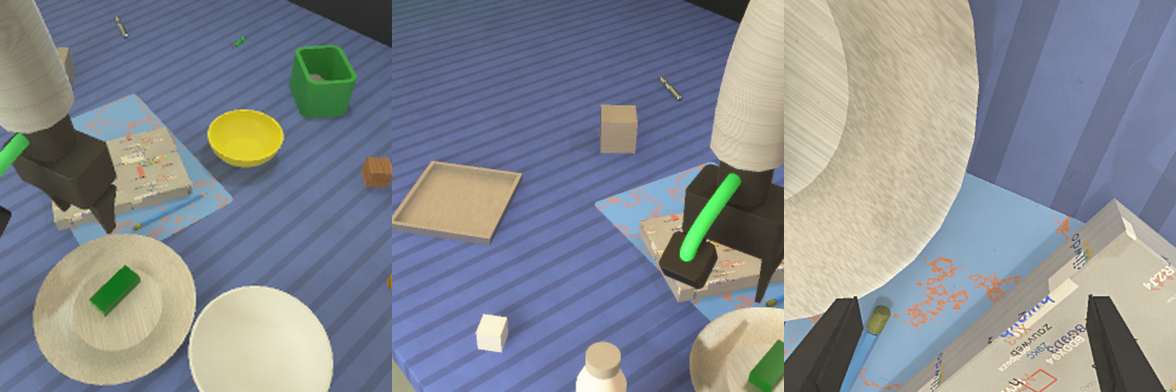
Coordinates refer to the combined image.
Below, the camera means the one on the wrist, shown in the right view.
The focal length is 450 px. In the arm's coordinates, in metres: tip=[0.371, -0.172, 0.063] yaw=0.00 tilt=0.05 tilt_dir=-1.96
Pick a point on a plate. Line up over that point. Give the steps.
Plate: pixel (833, 161)
Going straight down, the gripper lands at: (981, 237)
Gap right in the image ≈ -0.049 m
Gap up in the image ≈ 0.034 m
Image right, in the arm's axes = (cos(yaw), sin(yaw)) = (cos(0.00), sin(0.00)) = (1.000, 0.000)
Image up, in the arm's axes = (-sin(yaw), cos(yaw)) = (0.000, 1.000)
Move = gap right * image right + gap up * image up = -0.049 * (1.000, 0.000) + 0.034 * (0.000, 1.000) = (-0.049, 0.034) m
Goal = tip + move = (0.371, -0.172) + (-0.049, 0.034) = (0.322, -0.138) m
Distance to move = sqrt((-0.049)^2 + 0.034^2) = 0.060 m
Lined up before the move (within 0.02 m)? 0.060 >= 0.02, so no
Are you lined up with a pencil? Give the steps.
Pencil: pixel (866, 345)
Going straight down, the gripper lands at: (981, 237)
Gap right in the image ≈ -0.051 m
Gap up in the image ≈ -0.052 m
Image right, in the arm's axes = (cos(yaw), sin(yaw)) = (cos(0.00), sin(0.00)) = (1.000, 0.000)
Image up, in the arm's axes = (-sin(yaw), cos(yaw)) = (0.000, 1.000)
Move = gap right * image right + gap up * image up = -0.051 * (1.000, 0.000) + (-0.052) * (0.000, 1.000) = (-0.051, -0.052) m
Goal = tip + move = (0.371, -0.172) + (-0.051, -0.052) = (0.320, -0.224) m
Distance to move = sqrt((-0.051)^2 + (-0.052)^2) = 0.073 m
Lined up (within 0.02 m)? 0.073 >= 0.02, so no
